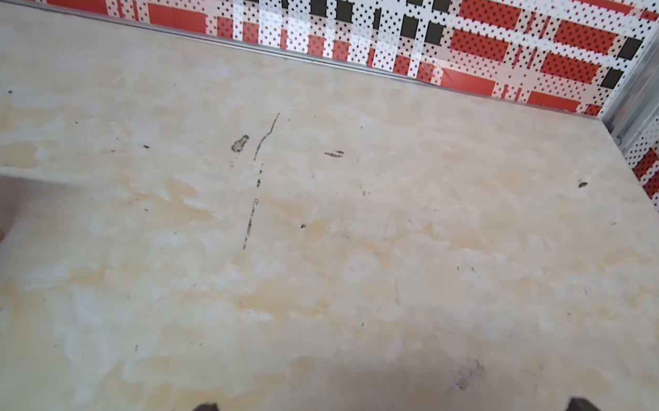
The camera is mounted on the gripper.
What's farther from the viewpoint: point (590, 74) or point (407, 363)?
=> point (590, 74)
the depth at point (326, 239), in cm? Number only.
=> 24.3
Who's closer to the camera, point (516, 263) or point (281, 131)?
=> point (516, 263)
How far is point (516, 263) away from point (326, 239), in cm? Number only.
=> 13.7
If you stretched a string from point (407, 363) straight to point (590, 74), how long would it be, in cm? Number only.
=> 41.1
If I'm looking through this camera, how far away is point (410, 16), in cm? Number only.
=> 41.1
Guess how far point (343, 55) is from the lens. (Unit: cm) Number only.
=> 45.2
